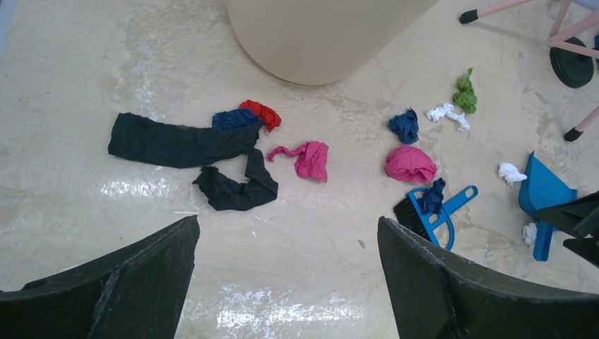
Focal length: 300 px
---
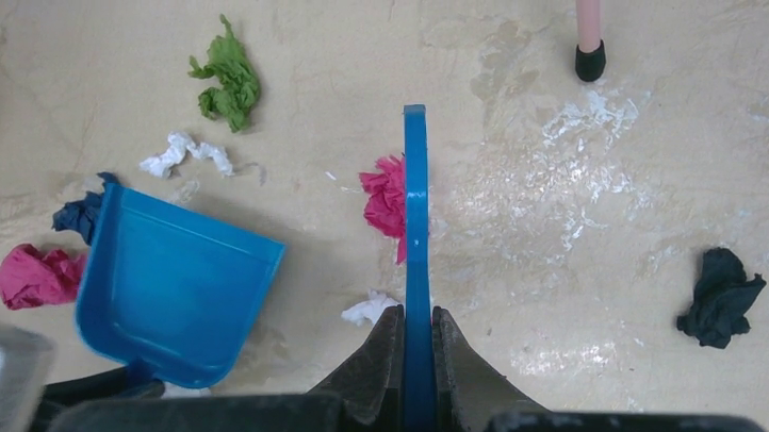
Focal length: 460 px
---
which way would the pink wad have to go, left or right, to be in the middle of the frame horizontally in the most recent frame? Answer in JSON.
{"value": "right"}

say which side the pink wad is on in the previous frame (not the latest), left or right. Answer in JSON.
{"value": "right"}

